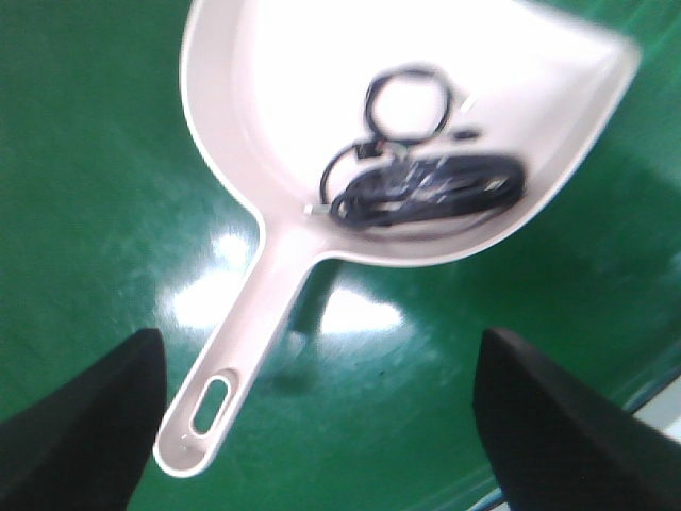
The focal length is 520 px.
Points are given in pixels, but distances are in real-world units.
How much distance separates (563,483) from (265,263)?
0.208m

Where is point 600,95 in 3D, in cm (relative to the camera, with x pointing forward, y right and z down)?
(28.3, 14.6, -7.3)

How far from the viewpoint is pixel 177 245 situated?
13.95 inches

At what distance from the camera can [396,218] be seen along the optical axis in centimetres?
30.0

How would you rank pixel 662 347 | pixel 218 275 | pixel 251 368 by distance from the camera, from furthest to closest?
pixel 218 275
pixel 662 347
pixel 251 368

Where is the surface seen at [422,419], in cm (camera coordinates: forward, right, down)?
(32.3, 5.9, 11.5)

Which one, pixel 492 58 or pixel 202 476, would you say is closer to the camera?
pixel 492 58

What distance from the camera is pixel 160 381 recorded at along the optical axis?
11.3 cm

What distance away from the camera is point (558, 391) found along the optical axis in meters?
0.087

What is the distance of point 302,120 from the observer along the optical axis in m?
0.337

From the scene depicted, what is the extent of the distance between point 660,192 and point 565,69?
87mm

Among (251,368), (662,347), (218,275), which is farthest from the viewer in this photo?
(218,275)

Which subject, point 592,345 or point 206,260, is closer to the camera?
point 592,345

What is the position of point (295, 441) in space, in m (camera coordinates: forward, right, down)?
(0.340, -0.020, 0.135)

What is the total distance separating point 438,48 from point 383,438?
24.2cm

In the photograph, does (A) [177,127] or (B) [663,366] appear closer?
(B) [663,366]

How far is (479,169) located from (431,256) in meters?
0.064

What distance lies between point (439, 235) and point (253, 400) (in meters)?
0.163

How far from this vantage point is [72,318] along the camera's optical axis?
37.2 cm

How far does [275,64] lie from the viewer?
1.114 feet

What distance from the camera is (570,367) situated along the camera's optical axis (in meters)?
0.306

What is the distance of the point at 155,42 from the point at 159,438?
0.821ft

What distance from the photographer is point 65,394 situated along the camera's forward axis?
0.086m
